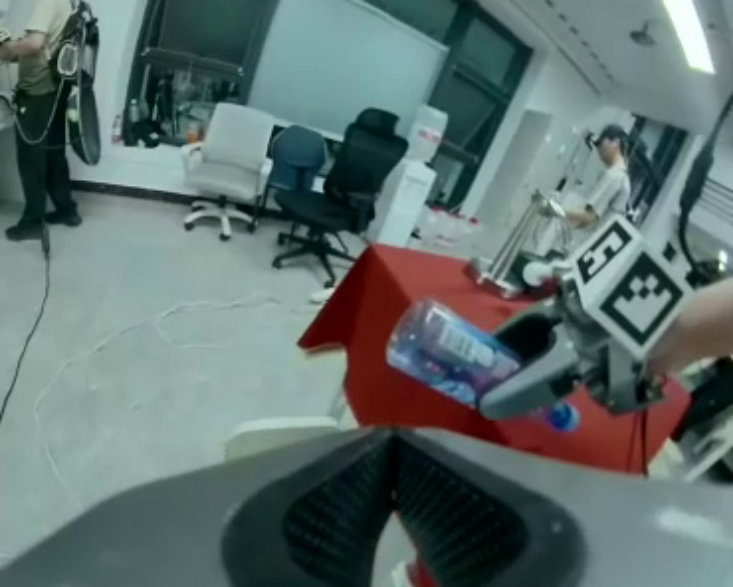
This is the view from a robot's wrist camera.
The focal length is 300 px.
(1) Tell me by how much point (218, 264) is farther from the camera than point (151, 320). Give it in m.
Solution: 0.50 meters
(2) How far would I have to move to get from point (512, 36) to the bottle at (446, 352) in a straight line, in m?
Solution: 3.85 meters
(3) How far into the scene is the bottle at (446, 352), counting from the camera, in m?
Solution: 0.22 meters
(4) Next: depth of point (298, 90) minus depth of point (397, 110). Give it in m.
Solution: -0.39 meters
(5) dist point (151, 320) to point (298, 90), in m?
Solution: 2.13 meters
